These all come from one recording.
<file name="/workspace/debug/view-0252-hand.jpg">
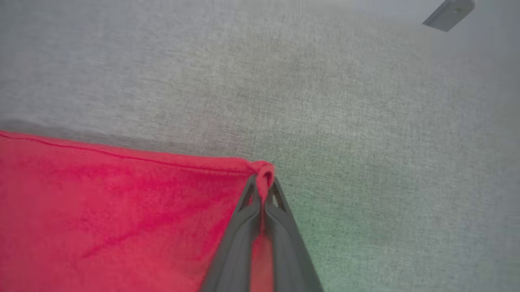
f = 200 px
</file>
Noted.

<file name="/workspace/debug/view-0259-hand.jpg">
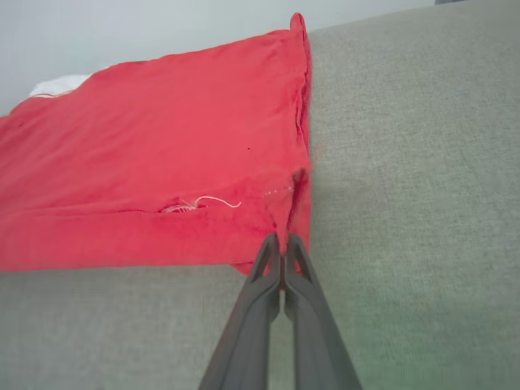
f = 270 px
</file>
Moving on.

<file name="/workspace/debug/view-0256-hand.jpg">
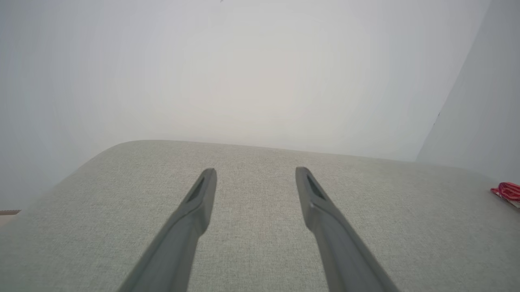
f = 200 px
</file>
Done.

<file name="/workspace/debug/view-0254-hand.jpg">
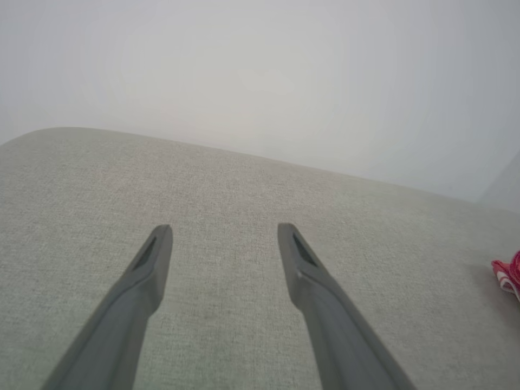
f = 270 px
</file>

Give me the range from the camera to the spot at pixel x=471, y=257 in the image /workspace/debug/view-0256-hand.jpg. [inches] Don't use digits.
Nine inches

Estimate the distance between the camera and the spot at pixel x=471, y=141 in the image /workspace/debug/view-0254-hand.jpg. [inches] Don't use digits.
Twenty-five inches

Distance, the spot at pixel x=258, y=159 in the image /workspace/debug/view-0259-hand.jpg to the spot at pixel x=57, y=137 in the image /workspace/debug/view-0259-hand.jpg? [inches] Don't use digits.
Nine inches

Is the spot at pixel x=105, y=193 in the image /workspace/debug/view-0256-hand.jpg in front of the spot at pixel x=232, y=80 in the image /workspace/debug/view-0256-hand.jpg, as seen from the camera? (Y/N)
Y

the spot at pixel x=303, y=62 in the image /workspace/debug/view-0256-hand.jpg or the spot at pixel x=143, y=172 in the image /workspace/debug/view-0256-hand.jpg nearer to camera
The spot at pixel x=143, y=172 in the image /workspace/debug/view-0256-hand.jpg

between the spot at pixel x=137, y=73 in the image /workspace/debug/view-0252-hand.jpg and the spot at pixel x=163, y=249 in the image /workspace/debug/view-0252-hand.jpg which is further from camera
The spot at pixel x=137, y=73 in the image /workspace/debug/view-0252-hand.jpg

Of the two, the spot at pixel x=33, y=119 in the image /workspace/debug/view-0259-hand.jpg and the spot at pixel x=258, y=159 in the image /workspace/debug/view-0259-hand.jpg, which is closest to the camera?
The spot at pixel x=258, y=159 in the image /workspace/debug/view-0259-hand.jpg

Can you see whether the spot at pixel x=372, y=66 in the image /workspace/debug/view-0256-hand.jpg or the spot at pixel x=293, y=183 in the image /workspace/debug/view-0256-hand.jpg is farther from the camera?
The spot at pixel x=372, y=66 in the image /workspace/debug/view-0256-hand.jpg

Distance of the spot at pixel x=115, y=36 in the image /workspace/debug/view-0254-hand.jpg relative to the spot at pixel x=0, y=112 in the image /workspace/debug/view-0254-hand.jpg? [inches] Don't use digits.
Thirteen inches

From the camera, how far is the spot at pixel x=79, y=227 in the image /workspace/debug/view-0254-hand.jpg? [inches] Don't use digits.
Eight inches

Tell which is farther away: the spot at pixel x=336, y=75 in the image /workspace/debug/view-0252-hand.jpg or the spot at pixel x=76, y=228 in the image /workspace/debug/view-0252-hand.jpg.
The spot at pixel x=336, y=75 in the image /workspace/debug/view-0252-hand.jpg

